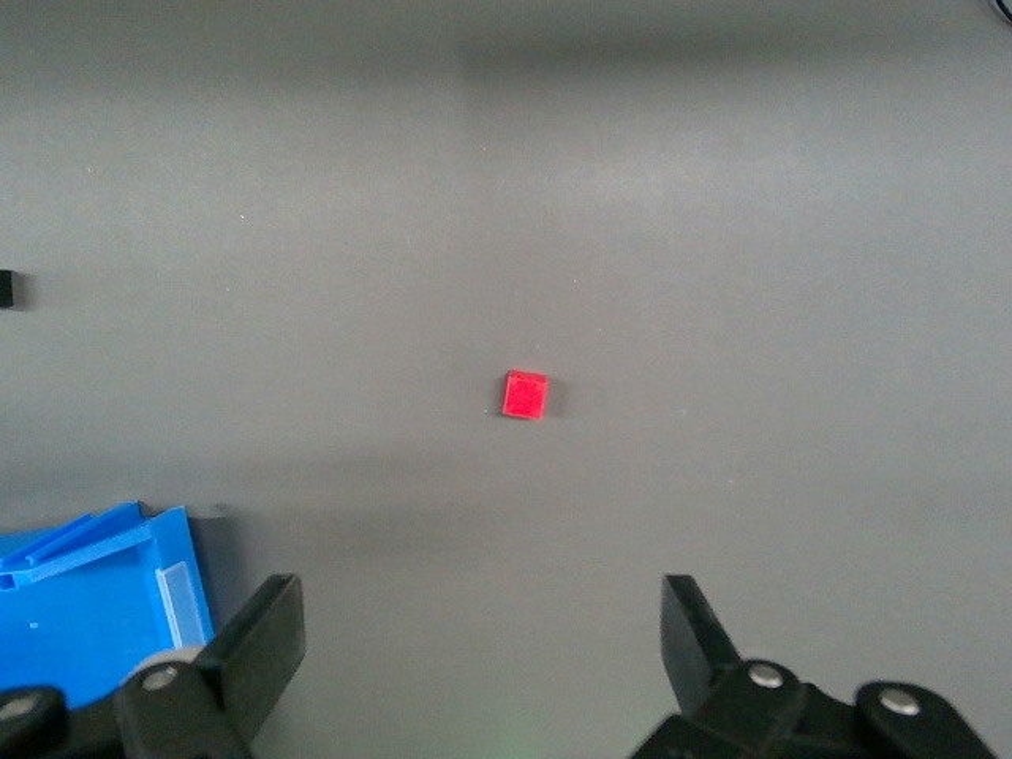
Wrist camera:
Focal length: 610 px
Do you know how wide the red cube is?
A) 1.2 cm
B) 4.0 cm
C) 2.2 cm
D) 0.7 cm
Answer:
B
